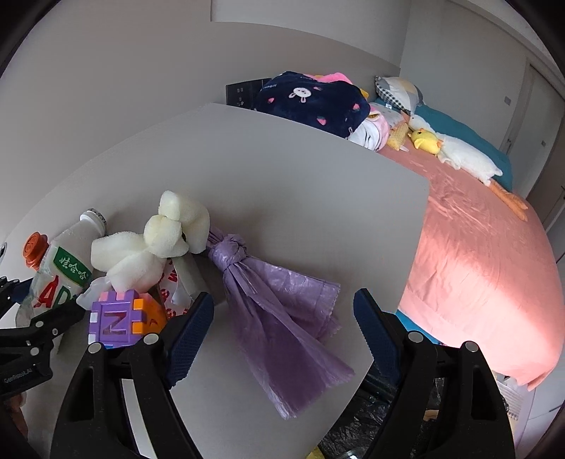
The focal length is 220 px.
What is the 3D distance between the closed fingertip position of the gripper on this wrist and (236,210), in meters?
0.097

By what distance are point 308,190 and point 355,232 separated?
0.066 metres

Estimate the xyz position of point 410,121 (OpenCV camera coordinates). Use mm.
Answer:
(880, -801, 1143)

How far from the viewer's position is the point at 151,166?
0.778 feet

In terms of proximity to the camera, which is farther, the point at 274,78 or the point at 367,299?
the point at 274,78

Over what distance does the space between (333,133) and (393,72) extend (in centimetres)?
202.9

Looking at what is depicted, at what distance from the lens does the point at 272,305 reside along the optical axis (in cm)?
11.5

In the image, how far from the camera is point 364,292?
10.4cm

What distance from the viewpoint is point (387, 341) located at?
7.3 centimetres

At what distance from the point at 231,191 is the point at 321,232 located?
9.7cm

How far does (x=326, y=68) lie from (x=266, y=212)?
2.863 feet

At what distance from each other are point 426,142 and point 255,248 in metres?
1.322

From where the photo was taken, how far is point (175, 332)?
0.076 meters

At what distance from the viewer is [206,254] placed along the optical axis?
0.158 m

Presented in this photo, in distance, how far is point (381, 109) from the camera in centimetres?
114.6

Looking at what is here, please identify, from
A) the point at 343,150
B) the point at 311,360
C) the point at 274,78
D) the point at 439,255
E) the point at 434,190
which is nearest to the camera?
the point at 311,360

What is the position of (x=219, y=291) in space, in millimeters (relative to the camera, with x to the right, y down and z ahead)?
(-44, 37, 141)

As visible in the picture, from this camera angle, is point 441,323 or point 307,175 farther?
point 441,323

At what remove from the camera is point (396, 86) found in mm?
1176

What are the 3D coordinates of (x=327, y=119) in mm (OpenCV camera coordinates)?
(98, -260, 422)

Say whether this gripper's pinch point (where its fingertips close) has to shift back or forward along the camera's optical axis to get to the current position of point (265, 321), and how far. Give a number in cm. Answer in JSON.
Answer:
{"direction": "back", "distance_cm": 1.9}

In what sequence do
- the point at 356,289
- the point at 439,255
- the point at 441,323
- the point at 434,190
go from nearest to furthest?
the point at 356,289
the point at 439,255
the point at 441,323
the point at 434,190

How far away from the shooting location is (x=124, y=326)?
0.081 meters

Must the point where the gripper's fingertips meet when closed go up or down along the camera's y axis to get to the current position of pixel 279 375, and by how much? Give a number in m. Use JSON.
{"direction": "down", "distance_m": 0.032}

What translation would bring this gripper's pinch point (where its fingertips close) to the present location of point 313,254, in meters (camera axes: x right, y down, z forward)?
(0.023, -0.023, 0.037)

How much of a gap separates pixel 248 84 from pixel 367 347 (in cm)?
60.9
